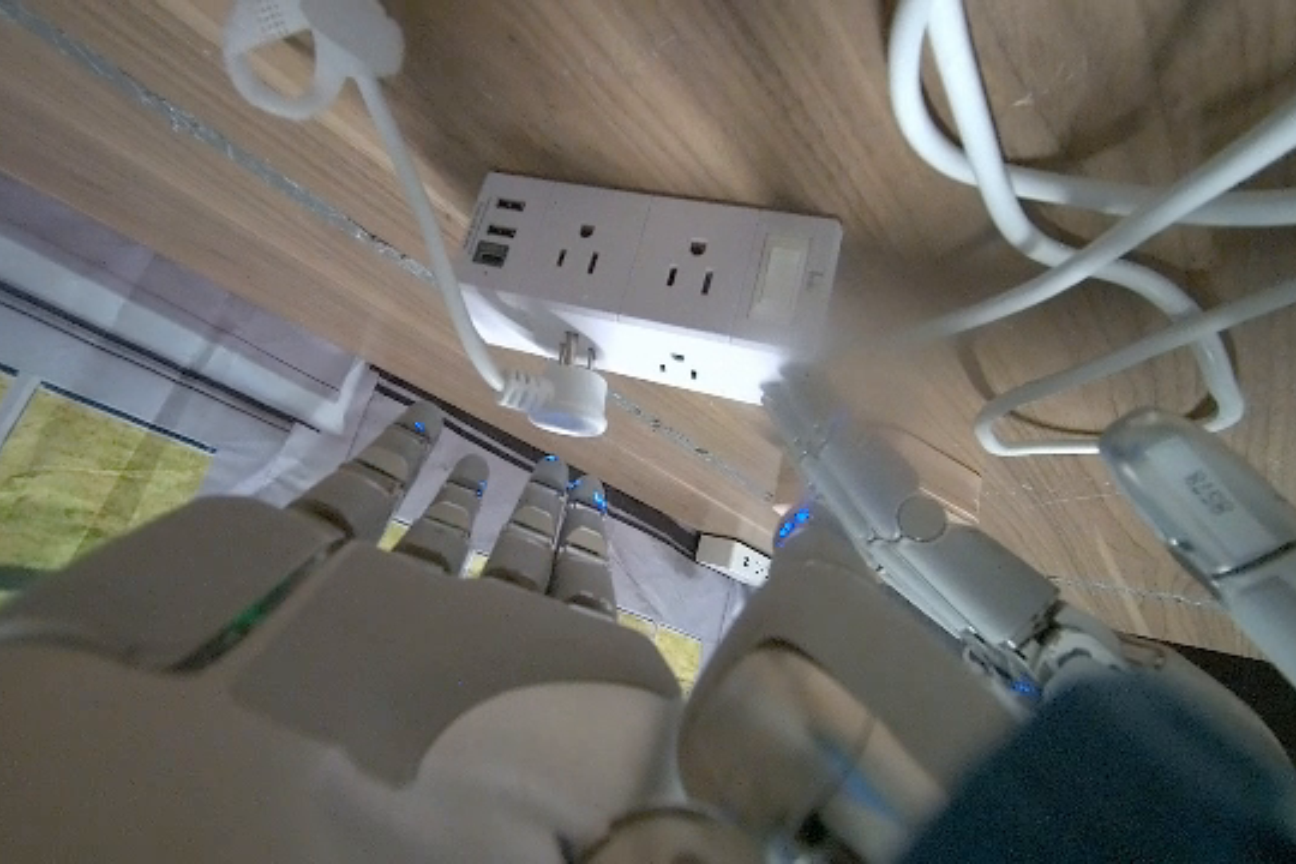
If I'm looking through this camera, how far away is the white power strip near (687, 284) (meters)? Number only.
0.195
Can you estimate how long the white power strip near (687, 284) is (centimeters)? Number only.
13.9
